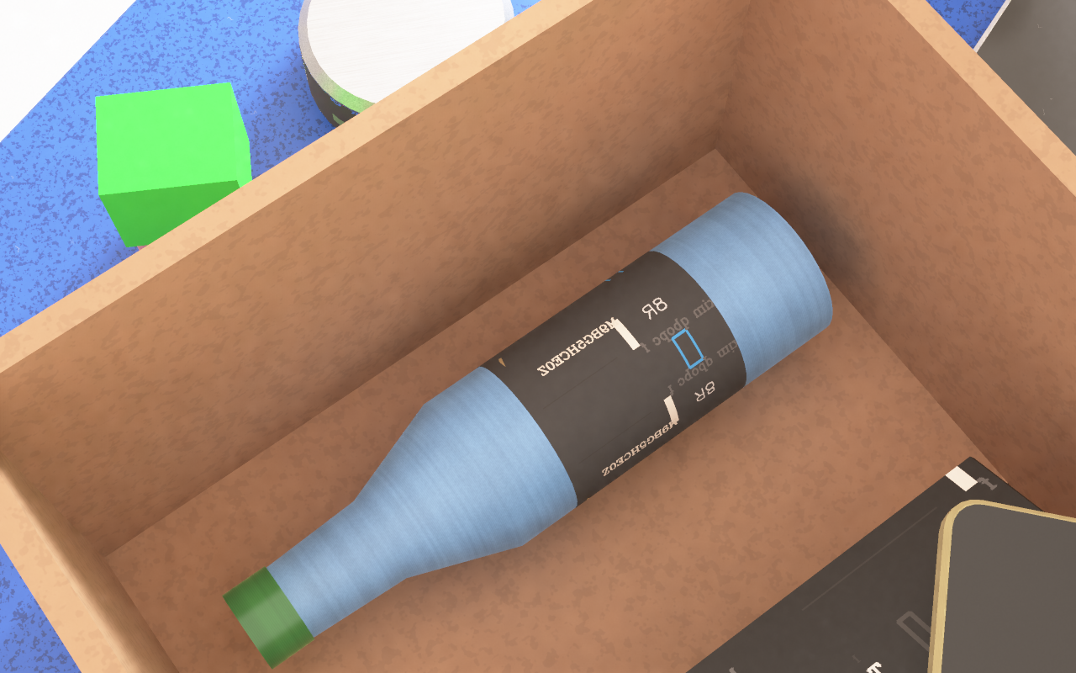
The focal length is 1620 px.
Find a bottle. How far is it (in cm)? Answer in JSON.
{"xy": [554, 418], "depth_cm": 54.1}
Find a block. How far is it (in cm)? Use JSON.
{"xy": [168, 156], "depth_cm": 55.5}
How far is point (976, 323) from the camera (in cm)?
54.5
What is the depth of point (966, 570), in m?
0.46
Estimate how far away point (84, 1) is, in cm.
168.1
